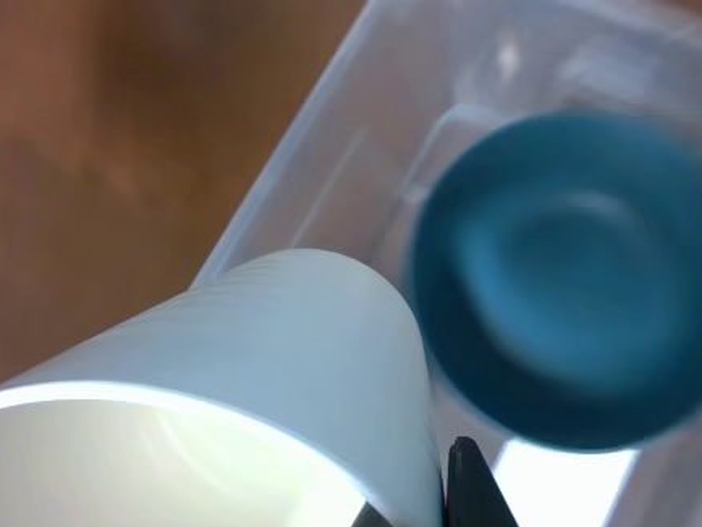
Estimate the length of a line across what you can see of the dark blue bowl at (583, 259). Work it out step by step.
Physical size ≈ 16.5 cm
Opposite edges: (581, 113), (581, 448)
Apparent size = 448 − 113 = 335 px
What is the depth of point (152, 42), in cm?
42.2
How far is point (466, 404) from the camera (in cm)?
25.3
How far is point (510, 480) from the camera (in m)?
0.326
